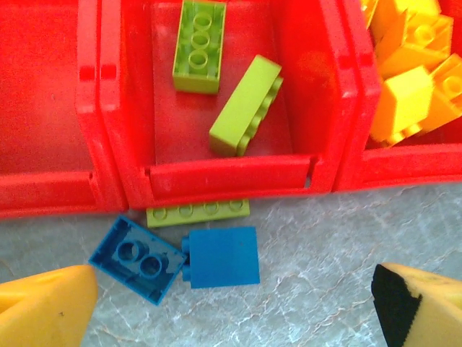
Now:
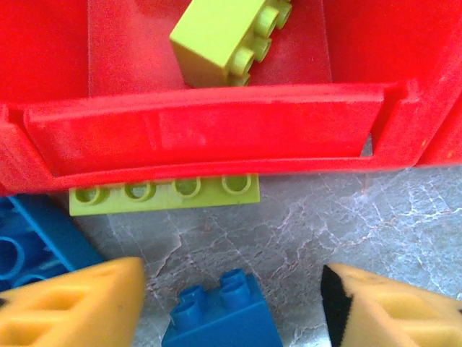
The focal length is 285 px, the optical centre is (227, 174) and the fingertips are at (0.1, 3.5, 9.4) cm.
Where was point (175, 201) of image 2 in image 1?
[205, 216]
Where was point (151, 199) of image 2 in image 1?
[192, 216]
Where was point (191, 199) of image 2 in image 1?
[213, 214]
